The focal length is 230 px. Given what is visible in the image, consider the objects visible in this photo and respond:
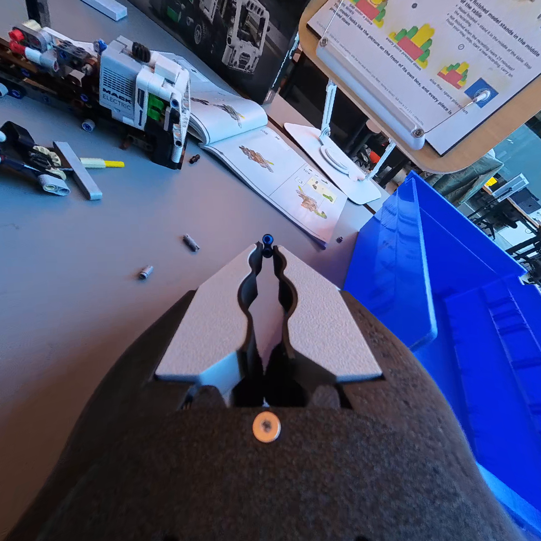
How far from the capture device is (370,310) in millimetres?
170

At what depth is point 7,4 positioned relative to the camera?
0.239 metres

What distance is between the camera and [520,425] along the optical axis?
0.208m

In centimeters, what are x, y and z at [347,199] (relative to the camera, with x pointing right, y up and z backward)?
(13.8, 12.8, -41.0)

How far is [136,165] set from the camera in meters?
0.208

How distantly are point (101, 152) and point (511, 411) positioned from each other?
1.472ft

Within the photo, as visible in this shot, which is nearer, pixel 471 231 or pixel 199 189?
pixel 199 189

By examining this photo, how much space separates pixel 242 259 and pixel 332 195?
31.4 cm

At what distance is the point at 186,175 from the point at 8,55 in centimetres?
14.7

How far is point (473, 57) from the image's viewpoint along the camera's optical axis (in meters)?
0.294

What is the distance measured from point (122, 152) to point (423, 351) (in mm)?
383

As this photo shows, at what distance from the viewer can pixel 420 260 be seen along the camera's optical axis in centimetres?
14.7

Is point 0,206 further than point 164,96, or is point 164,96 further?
point 164,96

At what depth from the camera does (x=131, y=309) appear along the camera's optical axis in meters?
0.142

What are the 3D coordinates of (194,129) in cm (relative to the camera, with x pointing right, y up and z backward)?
(-8.7, 16.3, -26.2)

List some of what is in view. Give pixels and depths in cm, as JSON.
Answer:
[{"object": "part-built truck", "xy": [140, 90], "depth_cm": 17.5}, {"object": "blue pin", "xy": [267, 239], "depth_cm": 14.2}]

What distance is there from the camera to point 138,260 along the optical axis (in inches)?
6.35

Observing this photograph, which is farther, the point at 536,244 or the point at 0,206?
the point at 536,244
